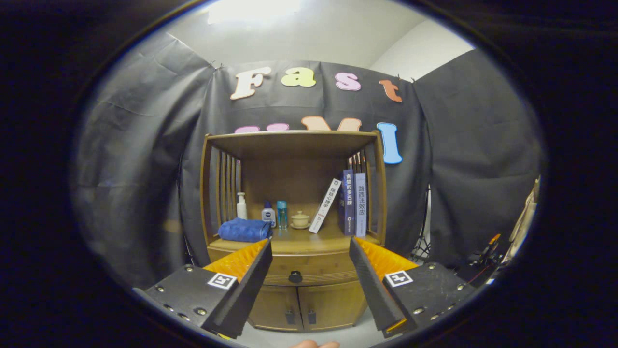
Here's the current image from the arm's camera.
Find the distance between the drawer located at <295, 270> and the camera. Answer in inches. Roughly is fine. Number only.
15
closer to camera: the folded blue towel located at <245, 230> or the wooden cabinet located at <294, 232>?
folded blue towel
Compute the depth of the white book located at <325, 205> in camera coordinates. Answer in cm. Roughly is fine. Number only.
59
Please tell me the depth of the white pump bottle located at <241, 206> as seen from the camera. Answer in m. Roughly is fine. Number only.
0.63
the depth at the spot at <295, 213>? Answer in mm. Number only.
745
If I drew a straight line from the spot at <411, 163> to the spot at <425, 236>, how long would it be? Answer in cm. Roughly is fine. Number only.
76
